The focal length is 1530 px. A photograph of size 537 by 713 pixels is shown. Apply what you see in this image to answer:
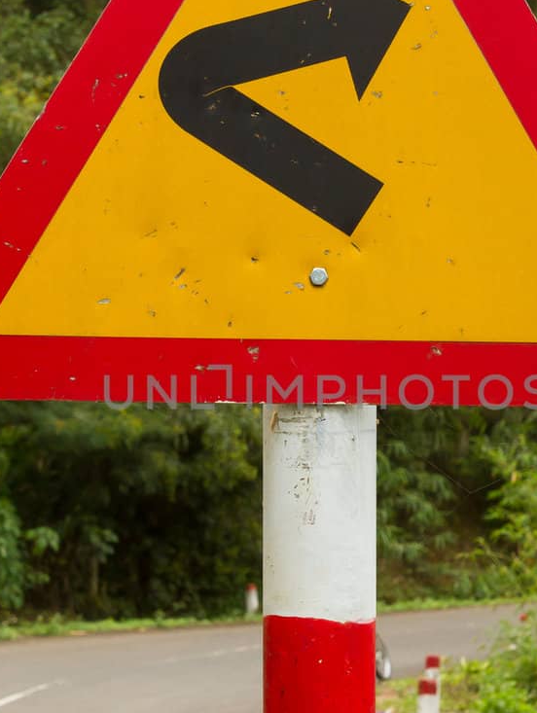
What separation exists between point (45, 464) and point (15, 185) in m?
24.5

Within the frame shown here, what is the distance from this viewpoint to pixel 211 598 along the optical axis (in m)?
28.1

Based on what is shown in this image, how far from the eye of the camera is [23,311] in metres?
1.78

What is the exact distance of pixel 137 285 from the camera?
1.77 metres

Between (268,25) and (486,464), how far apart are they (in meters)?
7.79

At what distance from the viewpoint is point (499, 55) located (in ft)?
5.97

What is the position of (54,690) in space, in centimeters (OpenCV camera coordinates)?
(-207, 324, 1483)

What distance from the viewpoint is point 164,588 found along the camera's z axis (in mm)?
27788

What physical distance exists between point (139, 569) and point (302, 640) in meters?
26.6

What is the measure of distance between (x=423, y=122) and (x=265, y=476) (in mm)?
461

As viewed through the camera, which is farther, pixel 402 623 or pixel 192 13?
pixel 402 623

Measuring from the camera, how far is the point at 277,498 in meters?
1.74

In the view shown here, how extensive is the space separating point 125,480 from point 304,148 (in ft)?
78.3

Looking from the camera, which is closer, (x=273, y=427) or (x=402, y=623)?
(x=273, y=427)

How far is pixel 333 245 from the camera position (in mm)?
1760

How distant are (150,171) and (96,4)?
32935 millimetres

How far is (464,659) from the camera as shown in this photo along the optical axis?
45.5 ft

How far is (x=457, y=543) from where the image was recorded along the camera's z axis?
3174 centimetres

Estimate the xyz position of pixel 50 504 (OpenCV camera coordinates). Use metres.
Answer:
(-3.74, 2.54, 26.31)

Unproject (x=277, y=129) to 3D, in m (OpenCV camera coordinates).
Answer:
(0.01, -0.26, 1.77)

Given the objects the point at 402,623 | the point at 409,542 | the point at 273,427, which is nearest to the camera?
the point at 273,427

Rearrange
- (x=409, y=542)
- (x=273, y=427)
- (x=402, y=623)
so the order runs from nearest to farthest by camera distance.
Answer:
(x=273, y=427), (x=402, y=623), (x=409, y=542)
